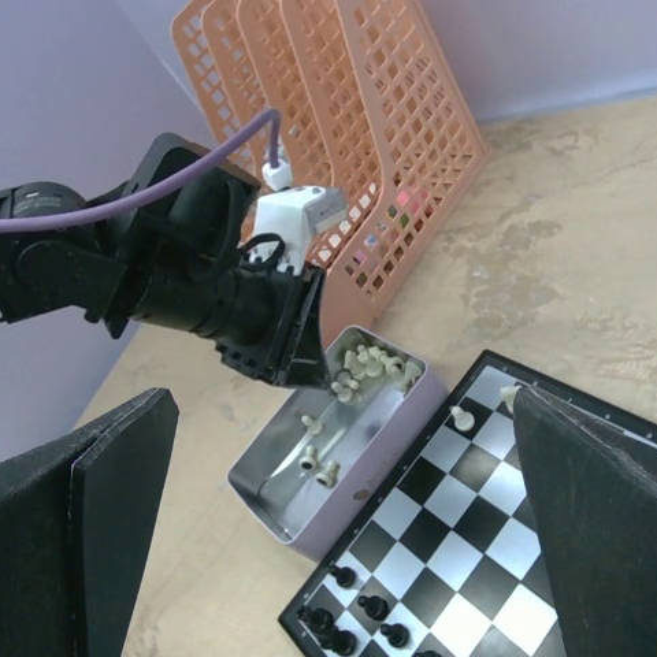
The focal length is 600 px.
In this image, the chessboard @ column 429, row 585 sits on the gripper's right.
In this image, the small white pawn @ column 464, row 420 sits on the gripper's right.
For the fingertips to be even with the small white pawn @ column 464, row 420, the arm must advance 16.9 centimeters.
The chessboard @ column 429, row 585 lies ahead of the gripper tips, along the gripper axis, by 4.6 centimeters.
